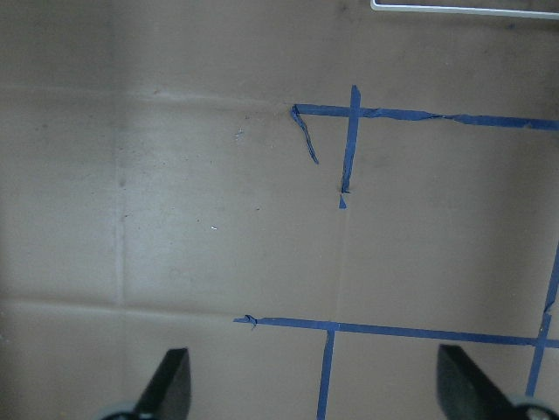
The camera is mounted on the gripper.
Need depth of the surface at (507, 267) from the camera.
Answer: approx. 45.0cm
Distance of the surface at (47, 209) from the lens?
Answer: approx. 45.8cm
Between the surface at (168, 392) and the surface at (382, 240), which is further from where the shot was taken?
Answer: the surface at (382, 240)
Tell me the distance from the viewpoint to the surface at (109, 88).
Answer: approx. 42.8cm
Distance from the surface at (382, 240) to the surface at (545, 98)?
Answer: approx. 21.9cm
